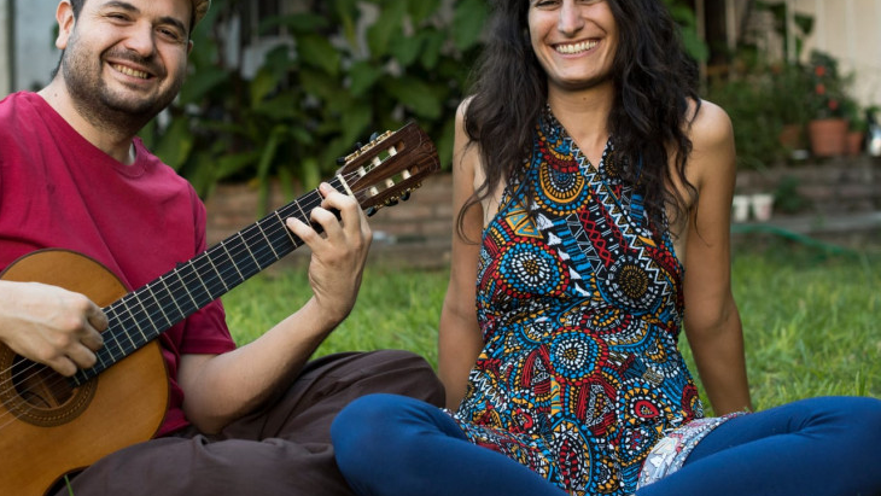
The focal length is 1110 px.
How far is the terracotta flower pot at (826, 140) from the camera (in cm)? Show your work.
Endpoints: (828, 118), (828, 157)
Physical span ≈ 25.9 cm
Apparent span = 157 - 118 = 39 px
Depth = focal length * physical span / apparent span = 1110 * 25.9 / 39 = 737.2 cm
